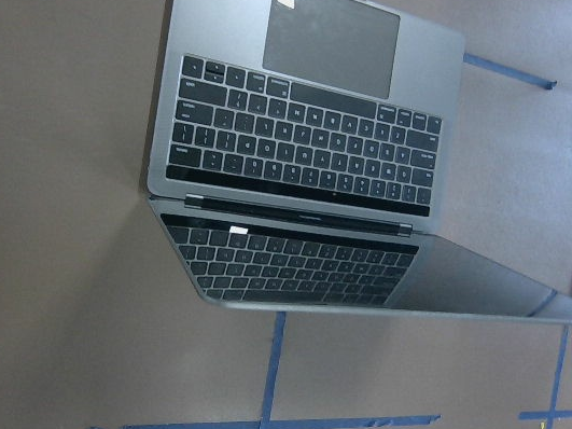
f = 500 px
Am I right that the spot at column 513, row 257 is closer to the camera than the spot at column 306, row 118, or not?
no
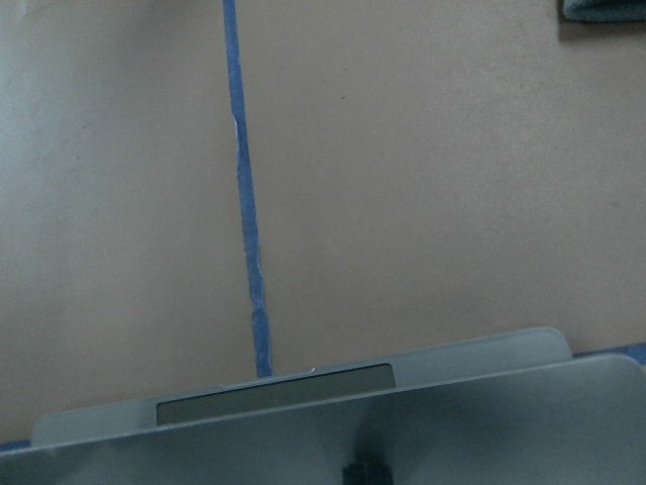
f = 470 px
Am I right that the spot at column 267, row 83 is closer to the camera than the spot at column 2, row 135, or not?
yes
